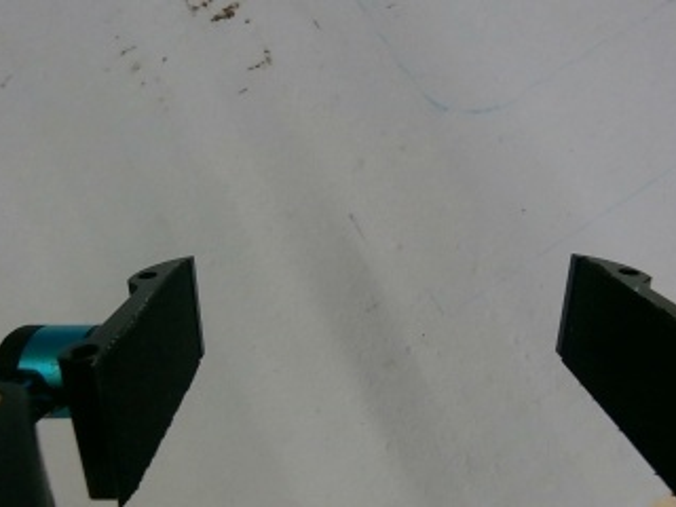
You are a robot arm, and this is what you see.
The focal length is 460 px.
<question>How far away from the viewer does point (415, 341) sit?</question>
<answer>Roughly 21.5 centimetres</answer>
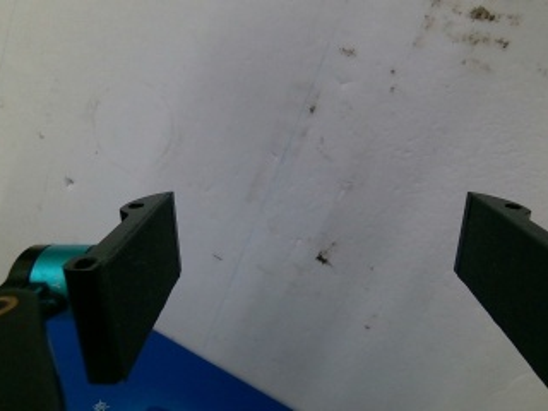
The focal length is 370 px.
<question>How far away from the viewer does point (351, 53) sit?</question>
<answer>Roughly 17.6 centimetres</answer>
